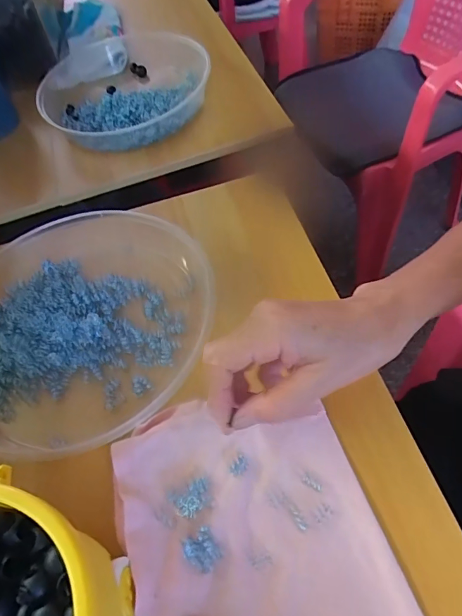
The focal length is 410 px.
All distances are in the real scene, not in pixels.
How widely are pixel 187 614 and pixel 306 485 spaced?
4.05 inches

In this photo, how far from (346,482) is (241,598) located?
95 millimetres

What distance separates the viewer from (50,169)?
0.55m

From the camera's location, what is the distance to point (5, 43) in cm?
59.0

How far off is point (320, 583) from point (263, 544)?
3.9 centimetres

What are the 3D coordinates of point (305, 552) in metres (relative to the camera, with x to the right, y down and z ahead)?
(0.046, 0.150, 0.254)

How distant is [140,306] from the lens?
376mm

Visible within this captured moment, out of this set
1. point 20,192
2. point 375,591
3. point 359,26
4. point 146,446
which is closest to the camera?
point 375,591

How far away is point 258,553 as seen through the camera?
0.841 feet

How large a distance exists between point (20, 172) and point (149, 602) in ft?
1.78

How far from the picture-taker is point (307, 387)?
0.822 feet

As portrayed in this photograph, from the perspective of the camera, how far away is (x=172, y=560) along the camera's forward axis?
257mm

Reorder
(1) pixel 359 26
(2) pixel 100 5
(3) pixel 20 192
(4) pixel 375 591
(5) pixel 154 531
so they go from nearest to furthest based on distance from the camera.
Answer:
(4) pixel 375 591
(5) pixel 154 531
(3) pixel 20 192
(2) pixel 100 5
(1) pixel 359 26

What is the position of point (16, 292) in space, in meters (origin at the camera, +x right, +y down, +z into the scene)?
(-0.207, -0.015, 0.400)

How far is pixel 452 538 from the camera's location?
0.25m

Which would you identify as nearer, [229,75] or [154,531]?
[154,531]

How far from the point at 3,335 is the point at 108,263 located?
11.7 centimetres

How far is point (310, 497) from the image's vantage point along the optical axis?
10.65 inches

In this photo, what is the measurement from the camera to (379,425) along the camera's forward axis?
293mm

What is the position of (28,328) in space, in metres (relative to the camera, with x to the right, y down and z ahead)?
(-0.176, 0.017, 0.360)

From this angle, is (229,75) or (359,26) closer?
(229,75)

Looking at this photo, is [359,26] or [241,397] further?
[359,26]

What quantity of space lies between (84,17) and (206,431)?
2.604ft
